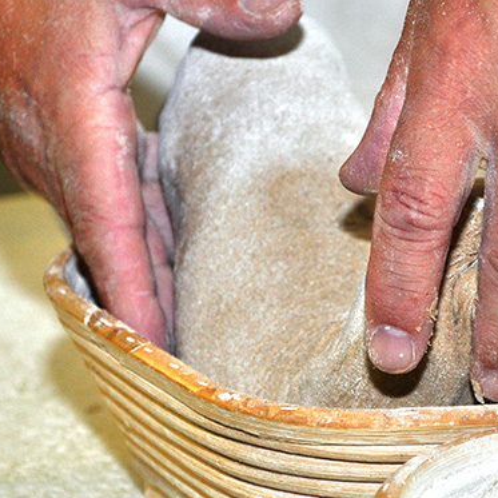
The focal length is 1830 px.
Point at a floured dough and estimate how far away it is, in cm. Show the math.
Location: (289, 234)
Edges: (203, 36), (366, 405)
Apparent size = √((366 - 203)² + (405 - 36)²) = 403 px
Real size ≈ 14.5 cm
Distance from the camera = focal length × real size / apparent size = 1830 × 14.5 / 403 = 65.8 cm
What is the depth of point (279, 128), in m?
0.69
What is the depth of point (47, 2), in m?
0.69
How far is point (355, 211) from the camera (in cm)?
65.5
